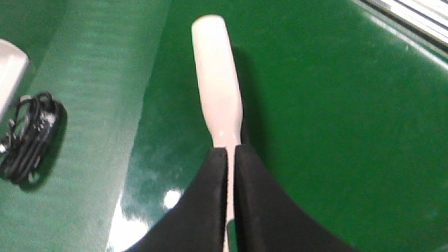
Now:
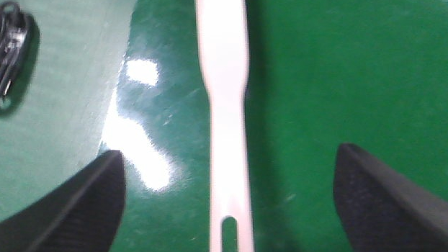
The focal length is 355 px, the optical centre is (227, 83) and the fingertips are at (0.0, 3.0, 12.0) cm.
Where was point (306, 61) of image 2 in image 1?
[295, 108]
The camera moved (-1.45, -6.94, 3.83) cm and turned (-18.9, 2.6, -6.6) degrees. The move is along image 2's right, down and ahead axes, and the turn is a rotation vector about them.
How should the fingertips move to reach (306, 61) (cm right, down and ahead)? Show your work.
Match in image 1: (295, 108)
Lens distortion: small
With the camera's turn undone = (295, 108) rotated by (18.9, -2.6, 6.6) degrees = (284, -4)
Shift in y = -4 - 61 = -65 px
Pixels from centre = -4 - 83 = -87 px
Depth = (focal length · move down - pixels from centre · move ahead) / shift = (355 · (-6.94) - (-87) · 3.83) / (-65) = (-2463.7 - (-333.21)) / (-65) = -2130.49 / (-65) = 32.8 cm
Right of the camera = (x - centre x) · depth / focal length = (306 - 227) · 32.8 / 355 = 7.3 cm
Down from the camera = (y - centre y) · depth / focal length = (61 - 83) · 32.8 / 355 = -2.0 cm
From the fingertips = (right, down, depth) - fingertips = (7.3, -2.0, 32.8) - (0.0, 3.0, 12.0) = (7.3, -5.0, 20.8) cm
Is that point where the fingertips would close? no
